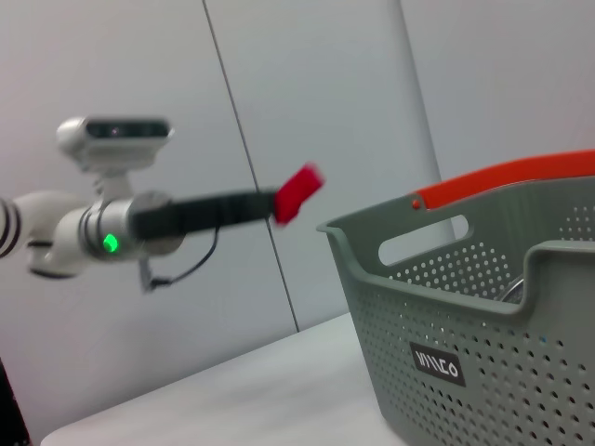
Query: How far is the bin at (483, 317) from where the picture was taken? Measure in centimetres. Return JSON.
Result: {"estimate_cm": 32.2}
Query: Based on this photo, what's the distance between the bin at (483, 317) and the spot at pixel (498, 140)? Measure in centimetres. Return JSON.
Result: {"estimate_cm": 48.0}
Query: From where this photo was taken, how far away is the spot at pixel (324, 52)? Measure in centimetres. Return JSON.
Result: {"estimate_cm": 86.4}
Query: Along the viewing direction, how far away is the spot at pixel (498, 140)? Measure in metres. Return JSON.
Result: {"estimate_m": 0.746}
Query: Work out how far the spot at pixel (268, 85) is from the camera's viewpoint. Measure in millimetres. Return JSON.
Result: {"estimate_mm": 845}
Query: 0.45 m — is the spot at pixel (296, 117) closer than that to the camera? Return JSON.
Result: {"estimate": false}
